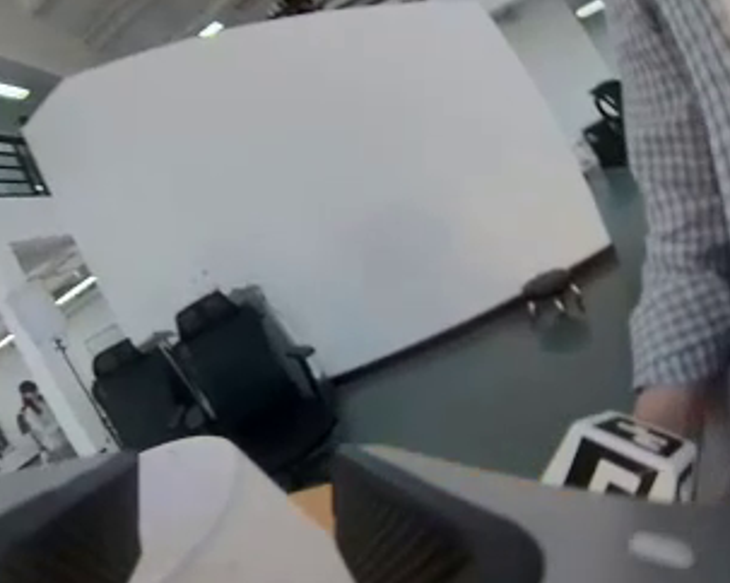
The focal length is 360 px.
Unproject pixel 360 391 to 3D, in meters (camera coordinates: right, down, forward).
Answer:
(-0.015, 0.683, 2.532)

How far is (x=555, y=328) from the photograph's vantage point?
2275 millimetres

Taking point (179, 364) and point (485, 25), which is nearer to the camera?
point (179, 364)

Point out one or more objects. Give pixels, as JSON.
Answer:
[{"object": "checked sleeve", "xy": [690, 143]}]

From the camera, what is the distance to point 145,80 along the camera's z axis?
219.7 centimetres

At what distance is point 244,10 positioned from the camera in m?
4.354

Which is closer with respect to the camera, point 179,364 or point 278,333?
point 179,364

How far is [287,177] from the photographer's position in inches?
93.94

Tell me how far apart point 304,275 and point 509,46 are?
2149mm

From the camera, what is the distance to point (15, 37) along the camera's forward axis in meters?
2.154

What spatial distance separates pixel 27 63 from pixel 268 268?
3560mm

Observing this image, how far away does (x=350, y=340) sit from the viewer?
261.0 centimetres

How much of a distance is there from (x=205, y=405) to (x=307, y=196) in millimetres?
1500

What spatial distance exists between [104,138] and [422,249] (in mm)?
2623

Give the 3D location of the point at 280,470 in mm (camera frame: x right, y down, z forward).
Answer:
(-302, 738, 1387)

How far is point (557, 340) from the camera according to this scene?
2156 millimetres

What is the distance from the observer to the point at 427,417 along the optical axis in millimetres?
2022
